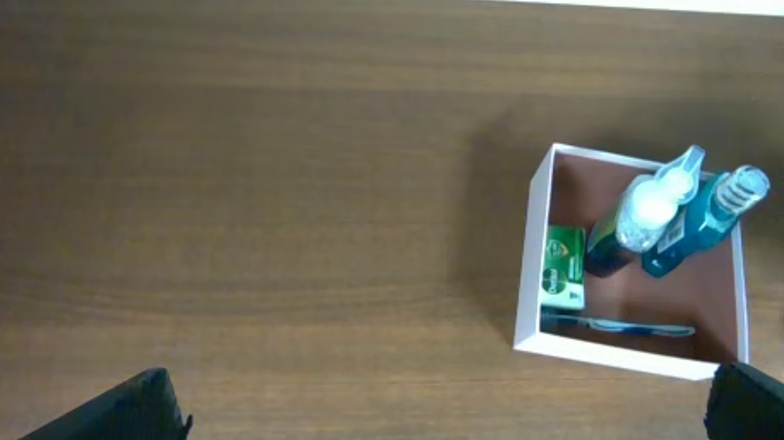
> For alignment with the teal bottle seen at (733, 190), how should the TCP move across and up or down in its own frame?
235 mm to the right / 125 mm down
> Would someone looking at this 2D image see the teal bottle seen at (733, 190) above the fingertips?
yes
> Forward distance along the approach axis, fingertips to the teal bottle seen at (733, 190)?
around 350 mm
